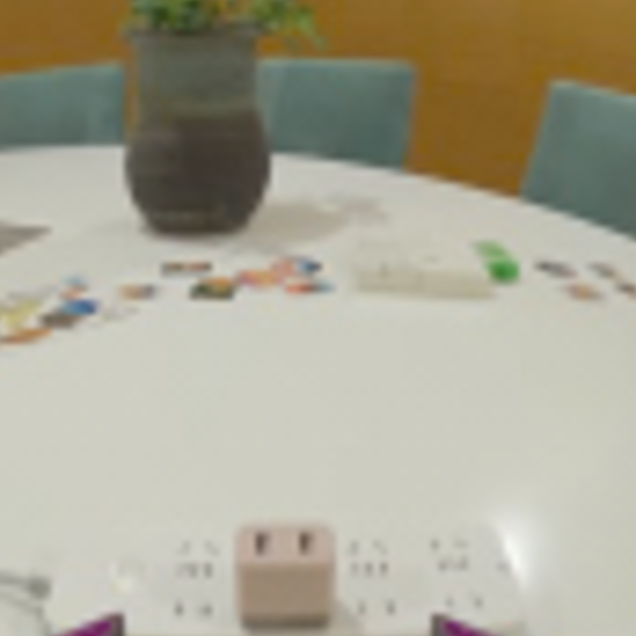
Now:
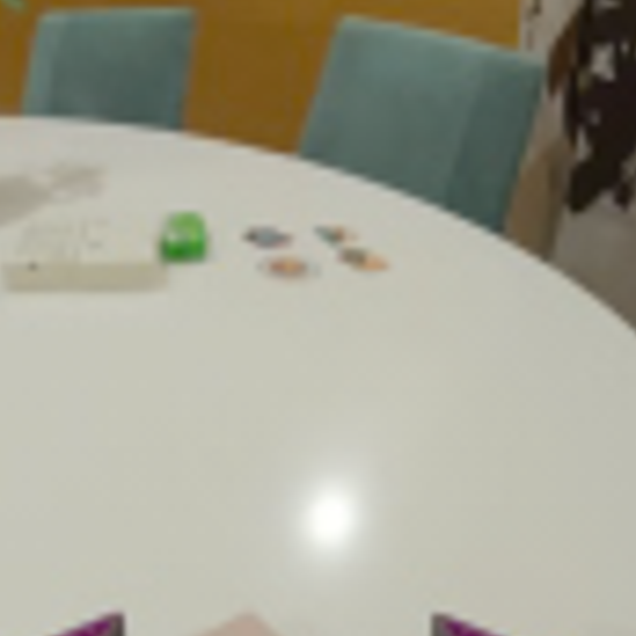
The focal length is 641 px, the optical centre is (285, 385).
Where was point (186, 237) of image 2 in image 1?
[497, 261]
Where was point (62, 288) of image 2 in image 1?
[406, 293]
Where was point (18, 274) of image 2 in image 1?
[368, 277]
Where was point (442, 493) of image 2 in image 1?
out of view
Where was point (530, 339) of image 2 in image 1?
out of view
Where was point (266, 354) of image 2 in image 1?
[597, 354]
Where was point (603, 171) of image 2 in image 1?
out of view
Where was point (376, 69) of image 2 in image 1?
[588, 129]
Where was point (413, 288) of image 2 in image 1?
out of view
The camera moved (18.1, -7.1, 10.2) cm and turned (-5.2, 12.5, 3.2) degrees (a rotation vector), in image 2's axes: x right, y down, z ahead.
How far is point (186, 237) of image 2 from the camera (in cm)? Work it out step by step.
Same point in image 1: (497, 261)
Lens distortion: too large to triangulate
Depth ≈ 62.5 cm
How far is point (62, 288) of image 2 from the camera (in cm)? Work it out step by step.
Same point in image 1: (406, 293)
Lens distortion: too large to triangulate
Depth ≈ 56.1 cm
